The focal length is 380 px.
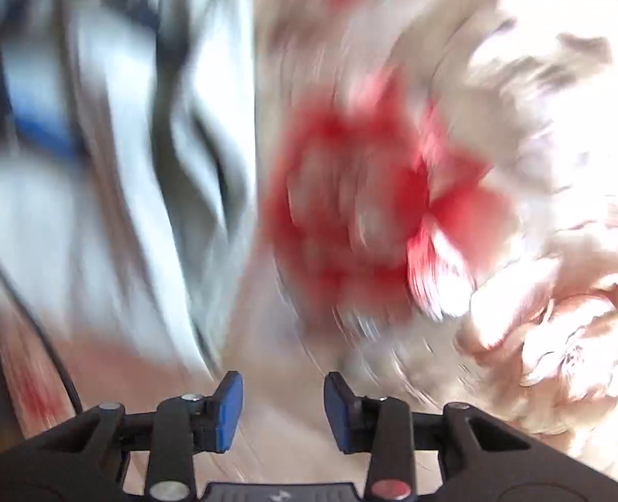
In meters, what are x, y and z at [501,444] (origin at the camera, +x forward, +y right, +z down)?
(0.068, 0.044, 0.042)

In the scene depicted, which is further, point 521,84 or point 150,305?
point 150,305

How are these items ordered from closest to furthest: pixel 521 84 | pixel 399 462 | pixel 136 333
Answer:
pixel 399 462
pixel 521 84
pixel 136 333

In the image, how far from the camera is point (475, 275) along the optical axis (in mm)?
142

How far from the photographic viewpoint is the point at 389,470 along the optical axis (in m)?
0.060

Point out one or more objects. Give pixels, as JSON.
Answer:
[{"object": "pants", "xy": [163, 165]}]

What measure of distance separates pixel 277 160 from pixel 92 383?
0.185m

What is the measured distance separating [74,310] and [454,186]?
213 mm

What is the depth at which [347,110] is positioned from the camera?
14.8cm

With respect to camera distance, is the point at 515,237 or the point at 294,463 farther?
the point at 294,463

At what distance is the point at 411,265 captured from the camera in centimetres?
14.9

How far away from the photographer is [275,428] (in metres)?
0.179

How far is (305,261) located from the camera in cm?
16.2

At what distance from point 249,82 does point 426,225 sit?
98mm

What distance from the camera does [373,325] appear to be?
0.518 ft

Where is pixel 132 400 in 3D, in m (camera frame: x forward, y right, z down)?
(0.201, -0.109, 0.091)

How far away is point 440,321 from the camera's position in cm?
14.8

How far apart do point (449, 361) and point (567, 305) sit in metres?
0.059
